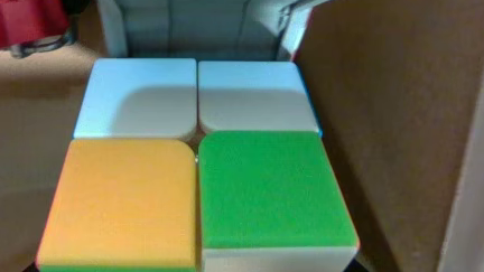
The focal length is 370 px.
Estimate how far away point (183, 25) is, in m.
0.076
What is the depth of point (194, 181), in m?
0.062
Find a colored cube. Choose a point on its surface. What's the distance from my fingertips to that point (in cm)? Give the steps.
Where the fingertips would meet: at (187, 244), depth ≈ 9.5 cm
Colored cube: at (276, 225), depth ≈ 5.7 cm
Ahead = object depth - fingertip depth = 5.7 - 9.5 = -3.8 cm
Right of the fingertips ≈ 1.4 cm
Down from the fingertips ≈ -1.6 cm
Total distance = √(ahead² + right² + down²) = √((-3.8)² + 1.4² + (-1.6)²) = 4.4 cm
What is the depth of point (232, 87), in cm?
7.4
